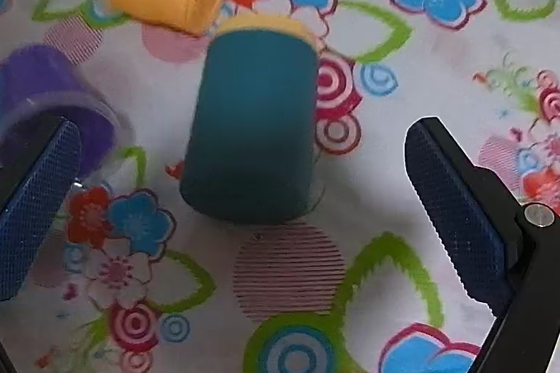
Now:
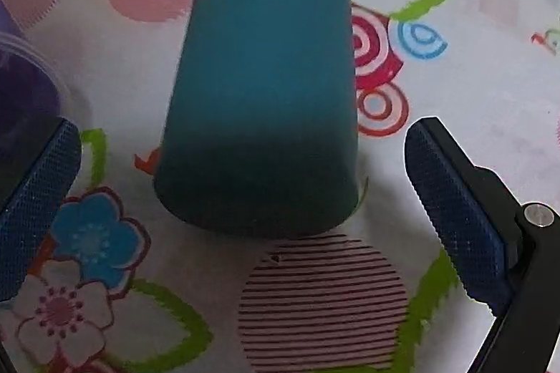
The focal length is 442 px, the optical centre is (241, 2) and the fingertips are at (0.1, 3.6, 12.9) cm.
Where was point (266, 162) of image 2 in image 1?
[246, 178]
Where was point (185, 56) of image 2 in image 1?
[201, 95]
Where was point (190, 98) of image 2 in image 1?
[204, 131]
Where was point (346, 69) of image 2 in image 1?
[305, 115]
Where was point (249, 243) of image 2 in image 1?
[241, 227]
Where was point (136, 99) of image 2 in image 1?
[166, 124]
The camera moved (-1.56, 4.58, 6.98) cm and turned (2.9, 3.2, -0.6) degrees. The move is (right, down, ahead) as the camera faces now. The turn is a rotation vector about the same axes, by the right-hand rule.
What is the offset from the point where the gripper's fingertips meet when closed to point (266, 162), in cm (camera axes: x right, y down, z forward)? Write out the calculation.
In image 1: (246, 178)
Lens distortion: small
Corrected for the turn = (246, 178) rotated by (-2.9, -3.2, 0.6) degrees = (219, 205)
Parallax in x = 219 - 266 = -47 px
Pixels from centre = 219 - 241 = -22 px
Depth = (focal length * move right - pixels from centre * move ahead) / parallax = (442 * (-1.56) - (-22) * 6.98) / (-47) = (-689.52 - (-153.56)) / (-47) = -535.96 / (-47) = 11.4 cm
Right of the camera ~ 0.7 cm
Down from the camera ~ 4.3 cm
Offset = (right, down, depth) - fingertips = (0.7, 4.3, 11.4) - (0.1, 3.6, 12.9) = (0.6, 0.7, -1.5) cm
Between the fingers? yes
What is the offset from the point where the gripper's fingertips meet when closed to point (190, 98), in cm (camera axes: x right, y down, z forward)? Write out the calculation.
In image 1: (204, 131)
Lens distortion: too large to triangulate
Depth ~ 13.6 cm
Right of the camera = (x - centre x) * depth / focal length = (190 - 241) * 13.6 / 442 = -1.6 cm
Down from the camera = (y - centre y) * depth / focal length = (98 - 2) * 13.6 / 442 = 3.0 cm
Offset = (right, down, depth) - fingertips = (-1.6, 3.0, 13.6) - (0.1, 3.6, 12.9) = (-1.7, -0.6, 0.7) cm
Between the fingers? maybe
